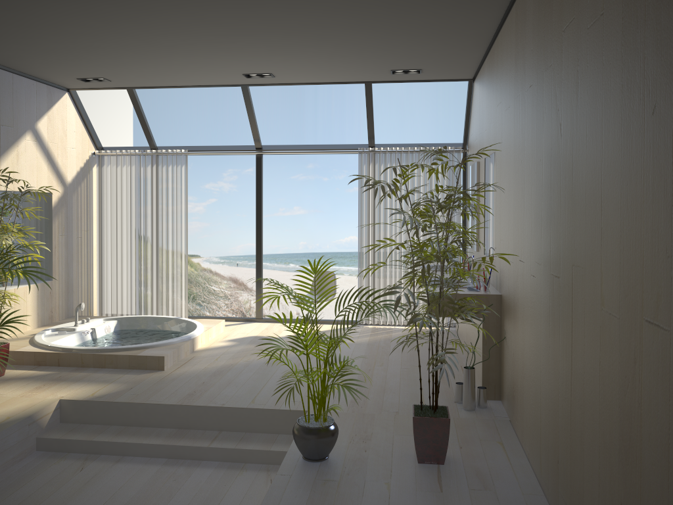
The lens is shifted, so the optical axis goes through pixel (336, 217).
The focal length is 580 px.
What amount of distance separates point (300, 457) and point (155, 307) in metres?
4.44

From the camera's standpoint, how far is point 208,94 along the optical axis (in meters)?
16.7

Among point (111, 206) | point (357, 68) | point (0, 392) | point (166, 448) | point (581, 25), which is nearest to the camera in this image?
point (581, 25)

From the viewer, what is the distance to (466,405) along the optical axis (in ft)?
13.2

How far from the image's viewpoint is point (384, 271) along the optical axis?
6835 millimetres

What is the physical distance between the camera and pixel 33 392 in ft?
14.4

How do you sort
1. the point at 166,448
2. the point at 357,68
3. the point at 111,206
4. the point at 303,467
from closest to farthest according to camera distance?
the point at 303,467
the point at 166,448
the point at 357,68
the point at 111,206

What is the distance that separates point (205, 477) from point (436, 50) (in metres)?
3.74

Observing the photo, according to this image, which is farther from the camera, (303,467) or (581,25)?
(303,467)

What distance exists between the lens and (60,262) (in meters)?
6.54

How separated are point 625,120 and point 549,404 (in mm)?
1528

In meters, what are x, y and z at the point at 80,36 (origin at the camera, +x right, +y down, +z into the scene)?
(-2.03, -1.44, 4.62)

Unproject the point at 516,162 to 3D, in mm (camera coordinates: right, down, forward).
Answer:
(1130, -347, 3643)

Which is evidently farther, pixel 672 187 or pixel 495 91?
pixel 495 91

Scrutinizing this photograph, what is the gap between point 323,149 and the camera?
6971 mm

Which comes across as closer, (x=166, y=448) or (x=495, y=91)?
(x=166, y=448)

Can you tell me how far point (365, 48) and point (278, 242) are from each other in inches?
500

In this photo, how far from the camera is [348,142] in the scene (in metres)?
17.3

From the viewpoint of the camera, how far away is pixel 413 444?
3442 mm

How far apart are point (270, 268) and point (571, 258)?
49.9ft

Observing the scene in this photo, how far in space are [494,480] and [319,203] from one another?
14.5 m

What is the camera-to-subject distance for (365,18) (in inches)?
164

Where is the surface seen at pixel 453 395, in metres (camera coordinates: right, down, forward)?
(0.87, 1.33, 4.35)
